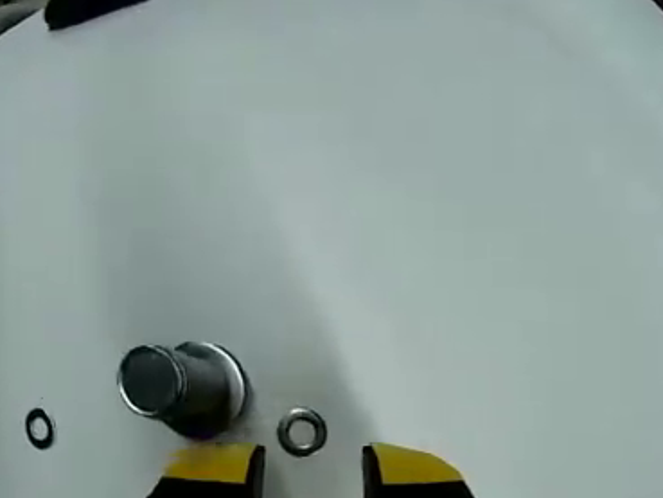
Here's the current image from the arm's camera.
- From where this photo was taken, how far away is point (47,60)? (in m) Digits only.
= 0.219
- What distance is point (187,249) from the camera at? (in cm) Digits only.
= 16.5
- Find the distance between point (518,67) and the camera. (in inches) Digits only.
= 9.6
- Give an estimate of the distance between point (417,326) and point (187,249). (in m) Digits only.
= 0.109
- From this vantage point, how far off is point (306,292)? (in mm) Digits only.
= 162
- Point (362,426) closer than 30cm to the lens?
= Yes
